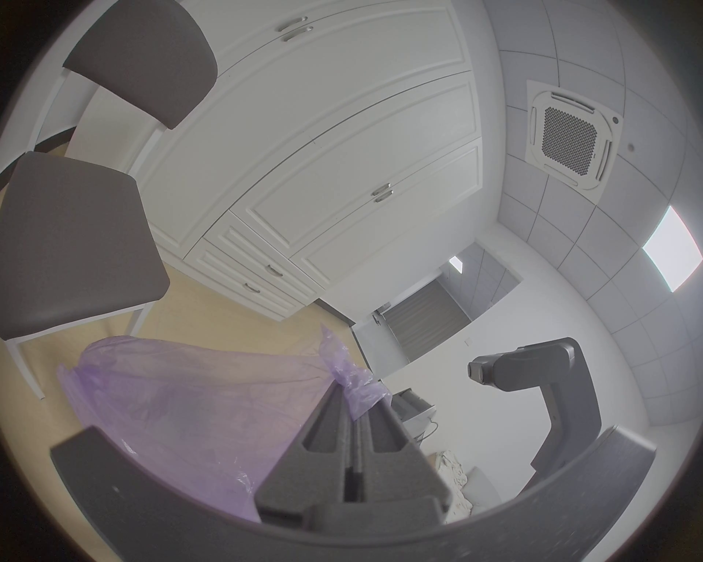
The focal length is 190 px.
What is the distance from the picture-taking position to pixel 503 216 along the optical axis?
230.3 cm

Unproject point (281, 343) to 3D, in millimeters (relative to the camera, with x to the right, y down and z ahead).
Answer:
(-475, 419, 1214)

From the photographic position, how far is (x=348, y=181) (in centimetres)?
80.0

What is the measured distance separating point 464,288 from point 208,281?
19.750ft

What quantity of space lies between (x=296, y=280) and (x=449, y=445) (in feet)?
7.679

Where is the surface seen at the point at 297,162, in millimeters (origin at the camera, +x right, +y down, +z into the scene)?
(-211, -473, 661)

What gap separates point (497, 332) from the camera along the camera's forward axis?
1.839 metres

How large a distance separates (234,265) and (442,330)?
669.9 cm

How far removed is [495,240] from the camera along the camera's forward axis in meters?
2.389

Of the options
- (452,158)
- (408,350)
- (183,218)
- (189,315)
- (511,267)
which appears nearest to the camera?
(183,218)

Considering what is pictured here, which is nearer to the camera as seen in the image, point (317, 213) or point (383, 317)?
point (317, 213)

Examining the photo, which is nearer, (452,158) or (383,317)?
(452,158)

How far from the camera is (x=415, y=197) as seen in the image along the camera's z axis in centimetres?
99.6

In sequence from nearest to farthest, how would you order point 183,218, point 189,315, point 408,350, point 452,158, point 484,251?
point 183,218 < point 189,315 < point 452,158 < point 484,251 < point 408,350

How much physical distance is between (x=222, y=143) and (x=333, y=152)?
424mm

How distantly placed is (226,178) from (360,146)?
556 millimetres

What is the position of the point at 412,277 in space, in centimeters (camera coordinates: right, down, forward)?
(87.1, -6.7, 262.5)

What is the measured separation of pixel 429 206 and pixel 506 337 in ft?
6.045

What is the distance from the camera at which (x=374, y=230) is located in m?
1.067

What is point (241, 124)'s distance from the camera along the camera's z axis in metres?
0.478

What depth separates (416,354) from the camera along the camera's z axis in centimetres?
583.7

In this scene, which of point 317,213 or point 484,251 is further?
point 484,251

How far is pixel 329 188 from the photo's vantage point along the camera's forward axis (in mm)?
795
